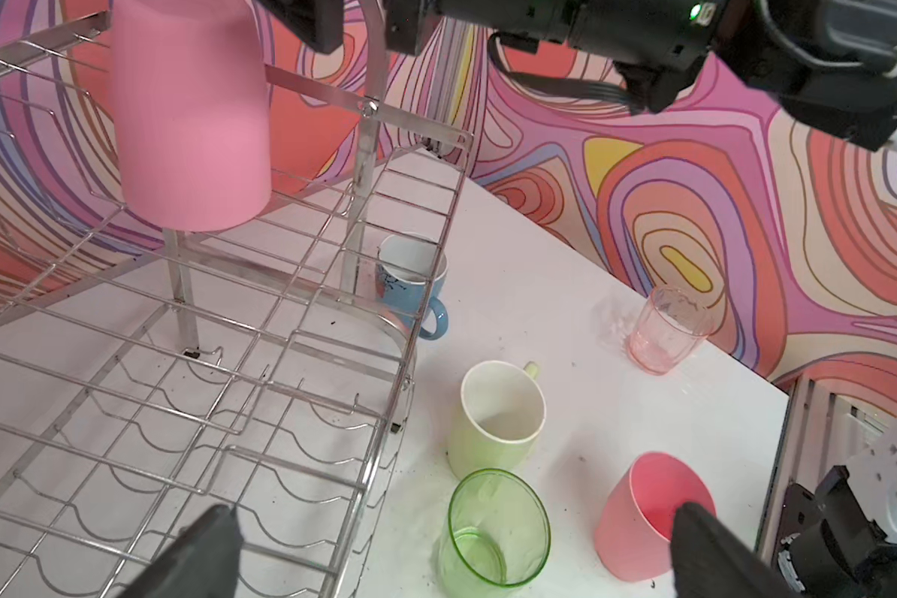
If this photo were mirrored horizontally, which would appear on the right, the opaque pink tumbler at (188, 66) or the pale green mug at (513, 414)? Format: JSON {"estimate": "the opaque pink tumbler"}
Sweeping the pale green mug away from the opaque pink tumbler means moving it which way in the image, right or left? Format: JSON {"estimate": "right"}
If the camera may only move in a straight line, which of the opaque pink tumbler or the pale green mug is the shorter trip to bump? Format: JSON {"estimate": "the opaque pink tumbler"}
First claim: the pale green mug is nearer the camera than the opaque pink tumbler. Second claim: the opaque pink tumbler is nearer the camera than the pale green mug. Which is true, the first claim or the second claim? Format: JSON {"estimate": "the second claim"}
